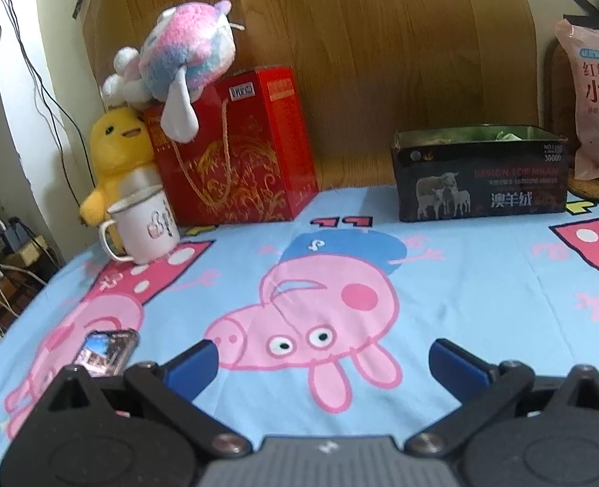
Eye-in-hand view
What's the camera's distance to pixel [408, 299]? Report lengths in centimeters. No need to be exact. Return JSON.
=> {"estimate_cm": 24}
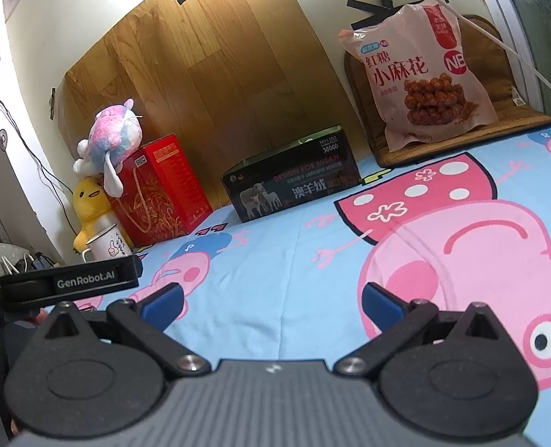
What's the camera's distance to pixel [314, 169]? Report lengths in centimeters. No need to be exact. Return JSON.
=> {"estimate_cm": 38}
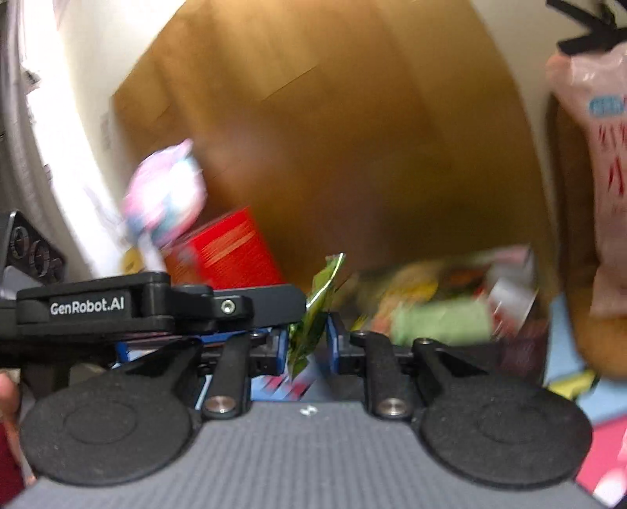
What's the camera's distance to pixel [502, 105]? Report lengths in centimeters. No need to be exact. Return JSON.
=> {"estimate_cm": 19}
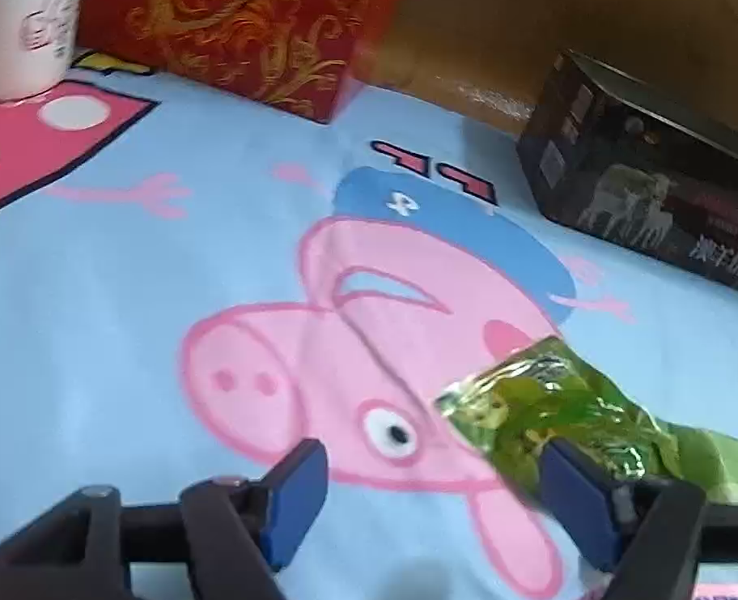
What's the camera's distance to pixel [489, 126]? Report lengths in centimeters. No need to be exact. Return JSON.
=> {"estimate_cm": 44}
